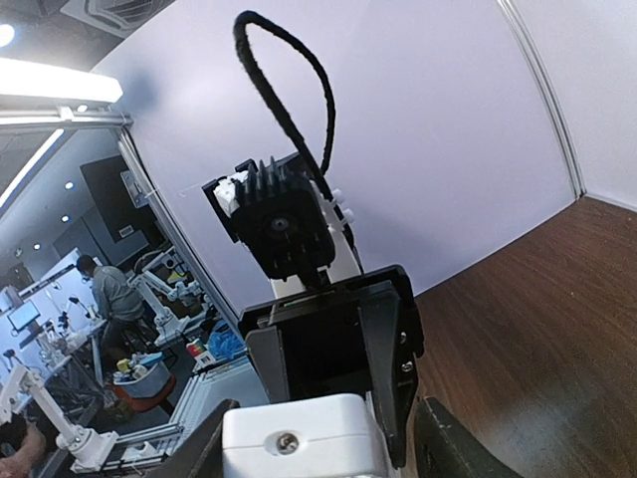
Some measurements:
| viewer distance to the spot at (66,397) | 7.8 feet |
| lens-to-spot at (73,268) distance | 11.1 feet |
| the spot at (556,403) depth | 1.1 feet |
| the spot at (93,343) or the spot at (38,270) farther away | The spot at (38,270) |
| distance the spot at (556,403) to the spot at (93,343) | 12.4 feet |
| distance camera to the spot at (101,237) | 11.6 feet |
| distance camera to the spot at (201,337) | 3.8 feet |
